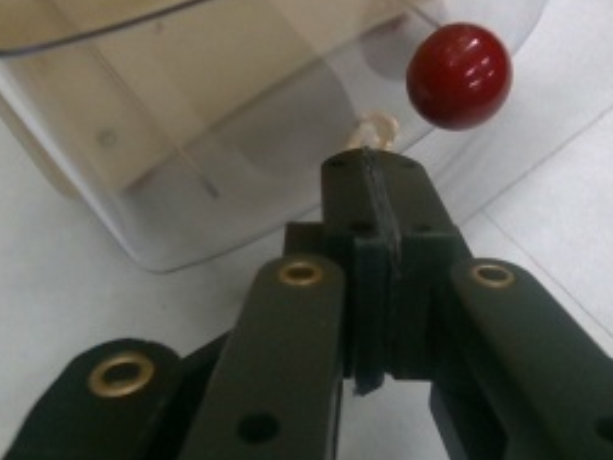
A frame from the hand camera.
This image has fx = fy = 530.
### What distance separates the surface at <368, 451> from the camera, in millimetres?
approx. 112 millimetres

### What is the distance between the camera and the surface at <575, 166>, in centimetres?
approx. 14.5 centimetres

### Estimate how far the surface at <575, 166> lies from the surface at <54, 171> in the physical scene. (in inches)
approx. 5.7 inches

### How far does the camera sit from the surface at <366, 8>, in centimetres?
approx. 16.2 centimetres

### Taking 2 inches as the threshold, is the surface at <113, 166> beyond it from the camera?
yes

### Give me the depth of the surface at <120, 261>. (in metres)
approx. 0.136 metres

